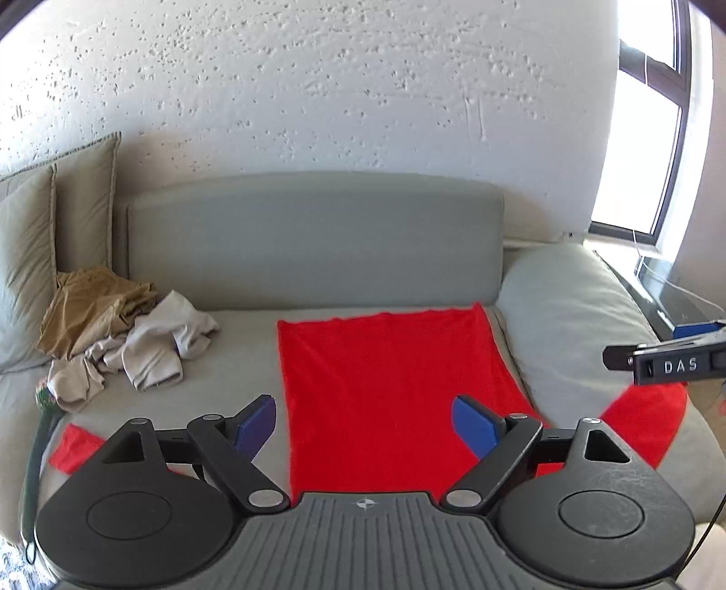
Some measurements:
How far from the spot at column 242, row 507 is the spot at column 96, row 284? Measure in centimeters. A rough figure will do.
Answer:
76 cm
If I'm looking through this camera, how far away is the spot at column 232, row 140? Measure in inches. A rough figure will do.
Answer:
25 in
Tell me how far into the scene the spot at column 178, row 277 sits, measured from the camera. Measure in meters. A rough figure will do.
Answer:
0.66 m
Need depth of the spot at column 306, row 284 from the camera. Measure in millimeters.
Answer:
669 mm
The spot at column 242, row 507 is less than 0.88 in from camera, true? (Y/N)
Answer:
N
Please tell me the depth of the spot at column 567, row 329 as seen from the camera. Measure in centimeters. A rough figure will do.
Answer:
52 cm
